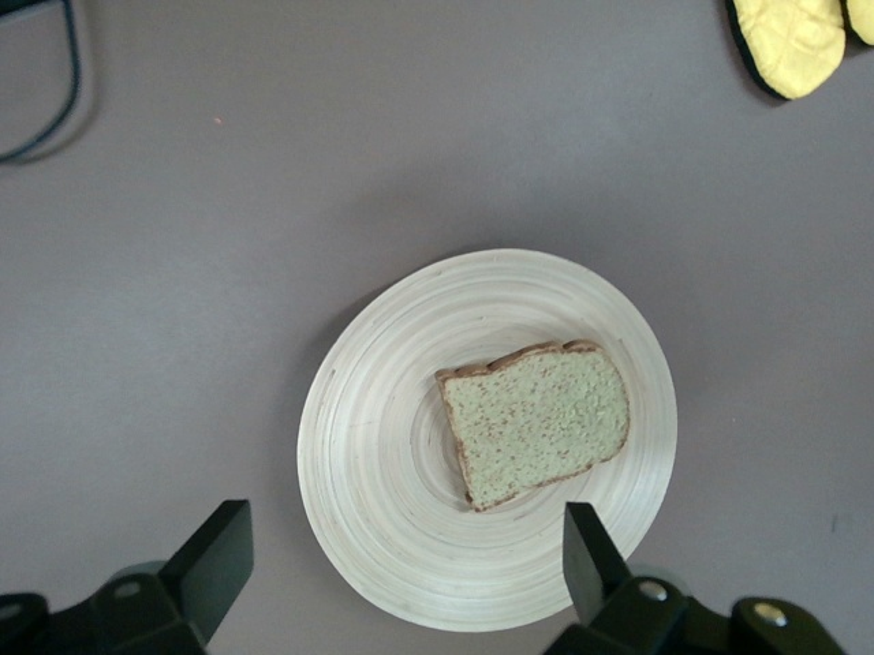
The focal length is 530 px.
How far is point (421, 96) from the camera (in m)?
0.40
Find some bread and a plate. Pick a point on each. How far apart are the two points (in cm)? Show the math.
Bread: at (538, 415), depth ≈ 41.7 cm
Plate: at (441, 565), depth ≈ 43.2 cm
Offset across the image ≈ 14.7 cm
Depth offset = 43.2 − 41.7 = 1.5 cm
Distance = √(offset across the image² + depth offset²) = √(14.7² + 1.5²) = 14.8 cm
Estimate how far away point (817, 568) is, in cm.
54.2
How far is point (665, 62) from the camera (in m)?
0.44
